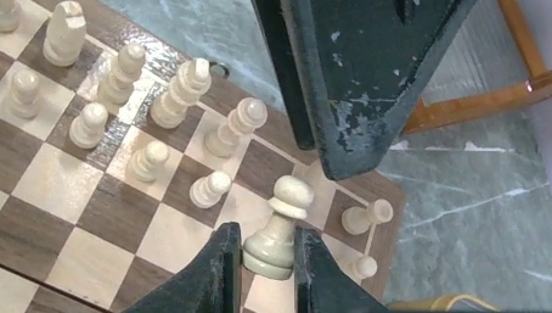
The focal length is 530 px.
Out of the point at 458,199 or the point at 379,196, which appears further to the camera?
the point at 458,199

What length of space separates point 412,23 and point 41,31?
0.710 feet

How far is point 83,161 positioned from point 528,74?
0.398 meters

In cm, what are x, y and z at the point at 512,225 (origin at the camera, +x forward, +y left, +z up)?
(42.5, -19.4, -5.7)

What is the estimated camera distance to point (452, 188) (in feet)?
1.334

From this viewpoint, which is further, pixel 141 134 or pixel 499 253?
pixel 499 253

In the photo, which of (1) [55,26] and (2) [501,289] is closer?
(1) [55,26]

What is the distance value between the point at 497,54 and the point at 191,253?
1.126 ft

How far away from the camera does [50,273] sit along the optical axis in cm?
23.4

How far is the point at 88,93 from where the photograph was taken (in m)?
0.270

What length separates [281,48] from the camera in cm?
14.5

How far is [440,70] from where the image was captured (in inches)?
16.87

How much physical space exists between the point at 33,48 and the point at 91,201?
0.082m

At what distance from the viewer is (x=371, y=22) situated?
11.2cm

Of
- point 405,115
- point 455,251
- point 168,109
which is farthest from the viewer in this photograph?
point 455,251

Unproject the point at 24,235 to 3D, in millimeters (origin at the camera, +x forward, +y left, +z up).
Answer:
(234, 111, -35)

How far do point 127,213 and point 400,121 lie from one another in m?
0.175

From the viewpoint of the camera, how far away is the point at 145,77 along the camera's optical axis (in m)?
0.288

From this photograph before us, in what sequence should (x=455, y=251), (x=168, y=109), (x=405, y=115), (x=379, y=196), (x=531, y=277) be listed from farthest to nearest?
(x=531, y=277), (x=455, y=251), (x=379, y=196), (x=168, y=109), (x=405, y=115)

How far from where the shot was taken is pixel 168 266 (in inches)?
10.20

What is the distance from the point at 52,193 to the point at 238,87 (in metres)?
0.121

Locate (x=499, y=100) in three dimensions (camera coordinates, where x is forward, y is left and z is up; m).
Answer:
(0.396, -0.169, 0.042)

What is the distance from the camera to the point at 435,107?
0.369 meters
